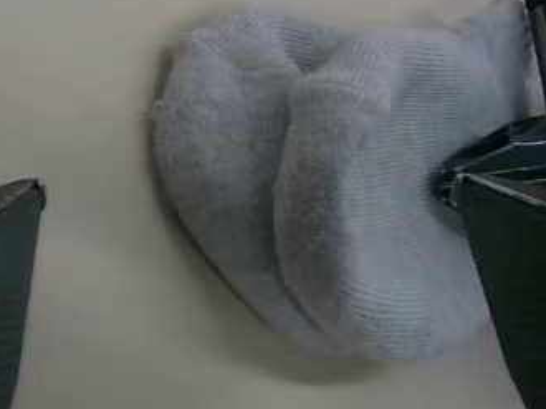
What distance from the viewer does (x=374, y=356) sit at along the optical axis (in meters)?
0.12

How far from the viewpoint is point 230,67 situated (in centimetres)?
12.4

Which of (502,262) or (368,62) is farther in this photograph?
(368,62)

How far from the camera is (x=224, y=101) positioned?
11.9 cm

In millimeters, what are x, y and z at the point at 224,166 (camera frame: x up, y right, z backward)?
(7, -9, -116)

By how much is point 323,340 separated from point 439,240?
0.04 metres

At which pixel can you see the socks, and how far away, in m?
(343, 197), 0.115 m

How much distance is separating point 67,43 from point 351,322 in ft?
0.22

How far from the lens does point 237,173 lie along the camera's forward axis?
0.12 meters

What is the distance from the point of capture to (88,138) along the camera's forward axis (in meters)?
0.11

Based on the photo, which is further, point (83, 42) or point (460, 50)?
point (460, 50)

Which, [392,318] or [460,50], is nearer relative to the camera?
[392,318]

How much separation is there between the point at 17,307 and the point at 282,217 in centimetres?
5.1

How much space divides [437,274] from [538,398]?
0.06m

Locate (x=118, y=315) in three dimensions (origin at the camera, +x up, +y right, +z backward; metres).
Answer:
(-0.017, -0.024, -0.102)

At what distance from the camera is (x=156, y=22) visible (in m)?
0.12

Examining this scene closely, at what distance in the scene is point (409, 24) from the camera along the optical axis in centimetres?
20.8

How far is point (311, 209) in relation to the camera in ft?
0.37
